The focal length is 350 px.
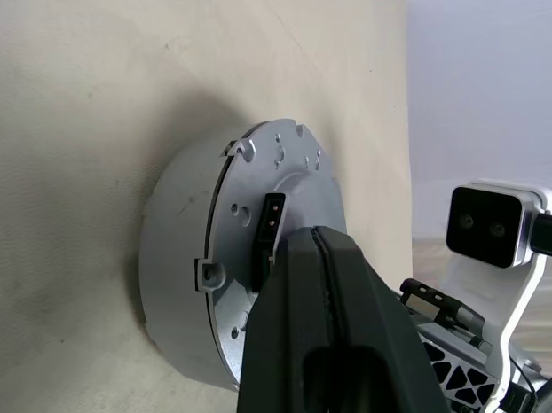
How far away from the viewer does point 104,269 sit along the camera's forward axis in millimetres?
99

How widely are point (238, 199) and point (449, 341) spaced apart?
0.381 ft

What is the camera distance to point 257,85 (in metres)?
0.17

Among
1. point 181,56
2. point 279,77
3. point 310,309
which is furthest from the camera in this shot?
point 279,77

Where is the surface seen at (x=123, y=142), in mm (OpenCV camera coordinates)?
(-46, -19, 106)

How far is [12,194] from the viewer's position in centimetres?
7.9

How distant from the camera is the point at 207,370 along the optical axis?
9.9 cm

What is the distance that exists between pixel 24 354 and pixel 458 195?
0.20 meters

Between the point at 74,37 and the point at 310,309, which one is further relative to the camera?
the point at 74,37

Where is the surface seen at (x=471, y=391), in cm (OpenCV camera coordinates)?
(7.7, 7.3, 13.9)

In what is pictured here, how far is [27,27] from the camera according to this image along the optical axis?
83mm

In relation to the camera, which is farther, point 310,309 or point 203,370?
point 203,370

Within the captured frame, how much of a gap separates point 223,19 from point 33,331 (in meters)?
0.13

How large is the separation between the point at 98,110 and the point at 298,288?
7.6cm

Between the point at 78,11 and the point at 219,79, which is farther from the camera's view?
the point at 219,79

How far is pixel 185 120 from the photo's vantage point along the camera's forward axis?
5.11 inches

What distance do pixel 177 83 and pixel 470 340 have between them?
0.17 m

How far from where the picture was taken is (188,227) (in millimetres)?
93

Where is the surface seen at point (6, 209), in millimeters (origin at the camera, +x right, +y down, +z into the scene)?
(-60, 1, 78)

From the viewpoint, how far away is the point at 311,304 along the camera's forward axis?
0.208 ft

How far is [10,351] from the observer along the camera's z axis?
7.8cm

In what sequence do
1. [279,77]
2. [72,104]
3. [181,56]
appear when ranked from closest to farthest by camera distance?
[72,104]
[181,56]
[279,77]

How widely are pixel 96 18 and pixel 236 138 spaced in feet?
0.17
